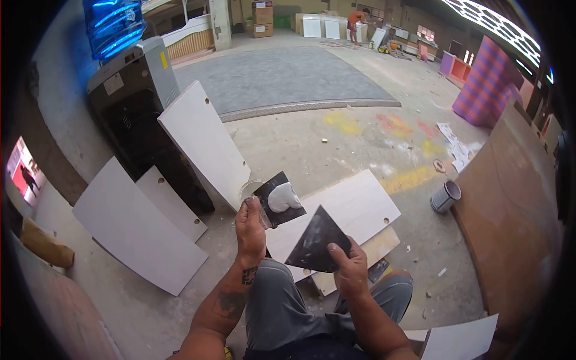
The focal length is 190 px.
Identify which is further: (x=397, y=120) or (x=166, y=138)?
(x=397, y=120)

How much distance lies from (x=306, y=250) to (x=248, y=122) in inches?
55.09

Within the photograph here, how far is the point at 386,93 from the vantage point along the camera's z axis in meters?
1.95

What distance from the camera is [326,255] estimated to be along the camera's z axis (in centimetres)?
33.7

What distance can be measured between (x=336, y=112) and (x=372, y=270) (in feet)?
4.49

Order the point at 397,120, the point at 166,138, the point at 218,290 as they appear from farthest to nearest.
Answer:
the point at 397,120
the point at 166,138
the point at 218,290

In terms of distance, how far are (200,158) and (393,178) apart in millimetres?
1195

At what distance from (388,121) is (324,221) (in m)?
1.66

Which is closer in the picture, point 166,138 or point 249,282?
point 249,282

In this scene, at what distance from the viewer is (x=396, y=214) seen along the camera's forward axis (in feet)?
2.73

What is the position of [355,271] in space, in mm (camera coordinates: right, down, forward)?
(122, 172, 291)

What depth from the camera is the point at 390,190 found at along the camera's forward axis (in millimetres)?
1094

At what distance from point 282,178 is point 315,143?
40.59 inches

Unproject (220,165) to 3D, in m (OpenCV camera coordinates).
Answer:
(-0.338, -0.057, 0.860)

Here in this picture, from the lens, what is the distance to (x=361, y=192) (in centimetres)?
86.6

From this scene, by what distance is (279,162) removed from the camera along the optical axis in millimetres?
1249

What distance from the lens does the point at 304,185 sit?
0.97 meters

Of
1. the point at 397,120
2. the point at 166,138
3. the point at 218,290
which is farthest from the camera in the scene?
the point at 397,120

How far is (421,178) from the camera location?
3.742ft

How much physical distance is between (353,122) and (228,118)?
1132 mm

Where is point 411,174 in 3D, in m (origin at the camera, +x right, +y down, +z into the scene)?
(0.923, -0.023, 1.172)

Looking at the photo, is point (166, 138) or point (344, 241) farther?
point (166, 138)

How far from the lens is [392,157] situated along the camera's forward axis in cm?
128.6
